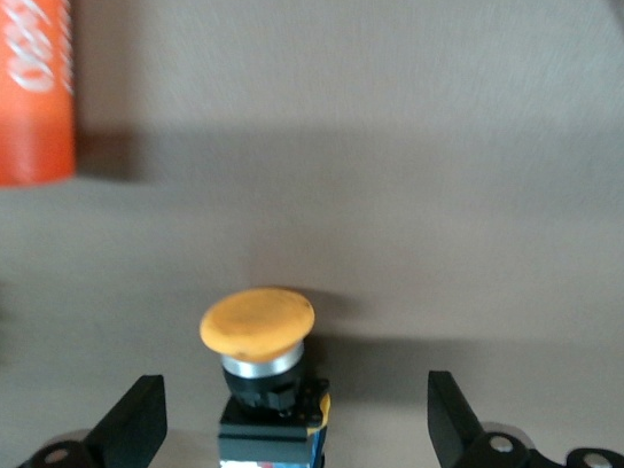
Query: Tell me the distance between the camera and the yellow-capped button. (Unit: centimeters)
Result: 15.2 cm
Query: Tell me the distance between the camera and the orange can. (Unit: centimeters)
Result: 12.7 cm
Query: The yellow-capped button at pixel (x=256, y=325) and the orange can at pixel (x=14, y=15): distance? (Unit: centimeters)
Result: 11.8 cm
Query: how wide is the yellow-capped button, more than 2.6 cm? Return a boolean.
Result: true
